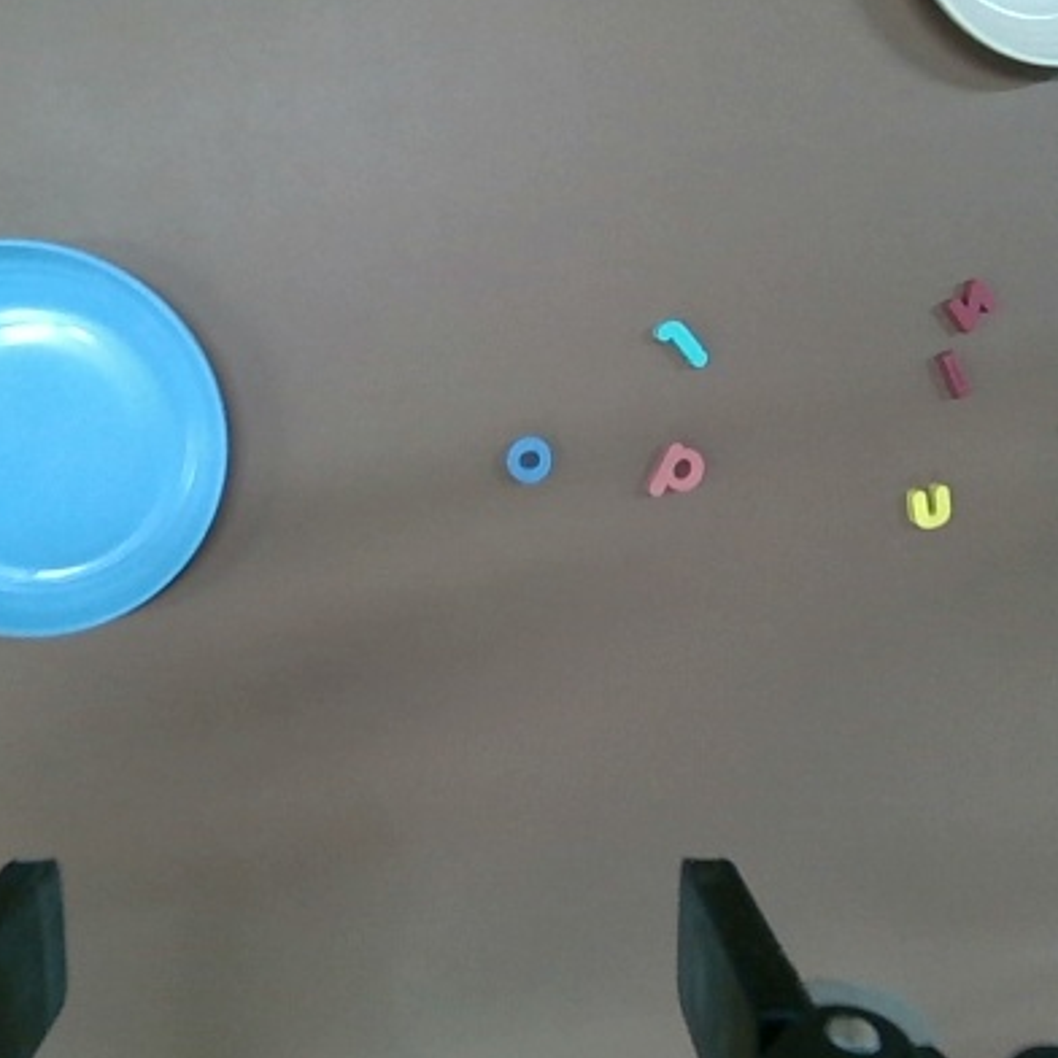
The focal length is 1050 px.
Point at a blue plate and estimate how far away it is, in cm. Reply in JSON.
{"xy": [20, 422], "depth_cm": 52.8}
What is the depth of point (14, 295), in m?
0.513
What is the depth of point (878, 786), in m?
0.646
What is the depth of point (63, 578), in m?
0.543
